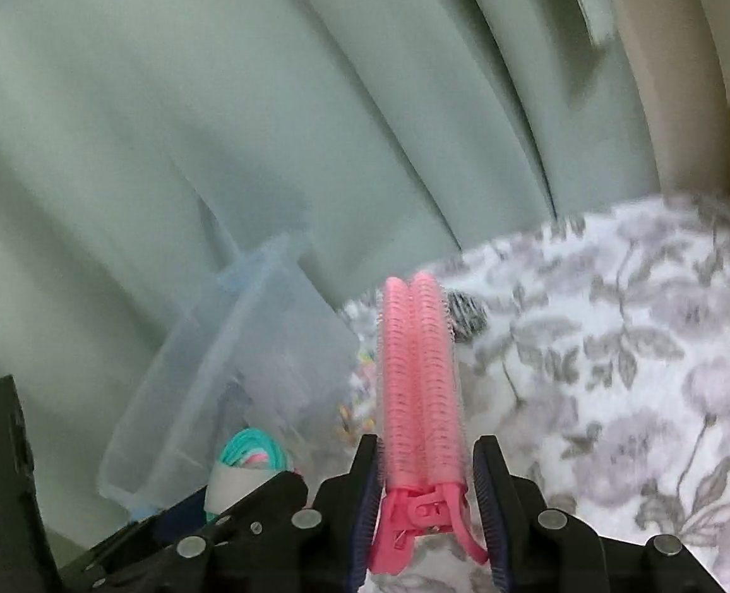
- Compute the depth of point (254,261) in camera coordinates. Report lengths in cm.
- About 44.6 centimetres from the camera.
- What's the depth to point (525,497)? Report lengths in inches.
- Estimated at 2.9 inches.
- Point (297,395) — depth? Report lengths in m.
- About 0.361 metres from the camera.
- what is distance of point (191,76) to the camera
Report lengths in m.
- I'd estimate 0.321 metres.
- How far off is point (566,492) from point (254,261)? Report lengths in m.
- Approximately 0.392 metres.
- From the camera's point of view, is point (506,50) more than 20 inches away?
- Nope.
